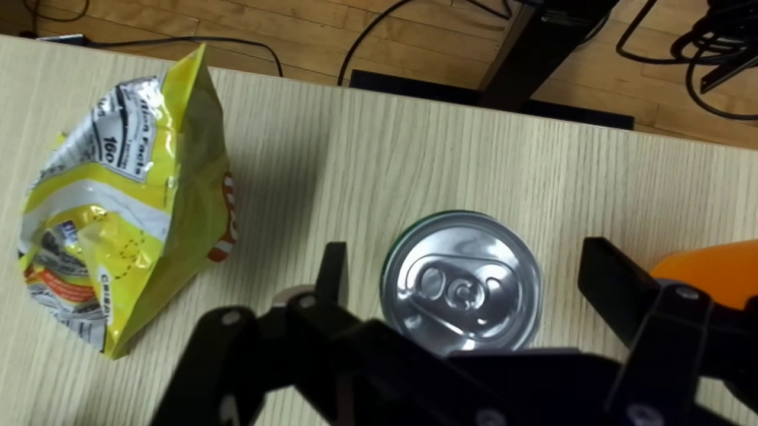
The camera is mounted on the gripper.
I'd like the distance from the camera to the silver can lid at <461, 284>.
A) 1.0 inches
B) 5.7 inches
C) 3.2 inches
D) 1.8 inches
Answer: B) 5.7 inches
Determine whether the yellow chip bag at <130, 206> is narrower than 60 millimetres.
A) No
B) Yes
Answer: A) No
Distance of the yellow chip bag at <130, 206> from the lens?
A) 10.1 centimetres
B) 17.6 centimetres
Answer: B) 17.6 centimetres
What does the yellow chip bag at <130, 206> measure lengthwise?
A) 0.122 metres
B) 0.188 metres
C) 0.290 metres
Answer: A) 0.122 metres
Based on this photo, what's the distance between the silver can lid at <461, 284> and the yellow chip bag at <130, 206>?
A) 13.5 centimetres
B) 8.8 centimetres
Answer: A) 13.5 centimetres
